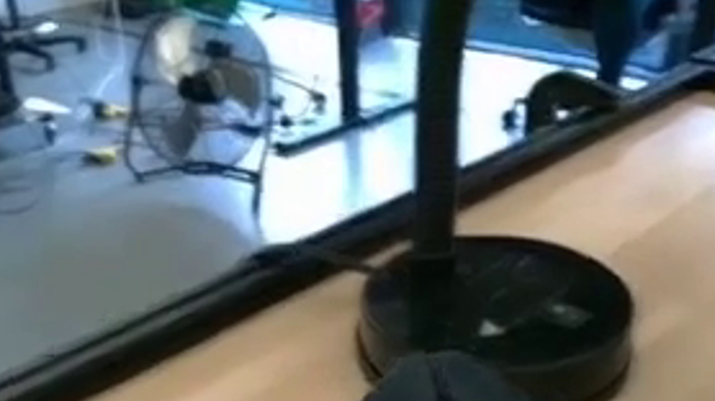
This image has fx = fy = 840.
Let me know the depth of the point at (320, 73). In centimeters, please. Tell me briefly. The estimated depth of the point at (320, 73) from the camera is 360.5 cm.
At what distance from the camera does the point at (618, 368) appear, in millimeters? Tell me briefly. From the lens, the point at (618, 368) is about 352 mm away.
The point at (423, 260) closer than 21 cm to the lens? No.
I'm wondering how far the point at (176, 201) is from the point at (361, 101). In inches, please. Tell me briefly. The distance of the point at (361, 101) from the point at (176, 201) is about 40.6 in.
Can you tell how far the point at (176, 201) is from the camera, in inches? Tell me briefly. The point at (176, 201) appears at a camera distance of 105.3 in.
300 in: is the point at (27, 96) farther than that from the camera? No.
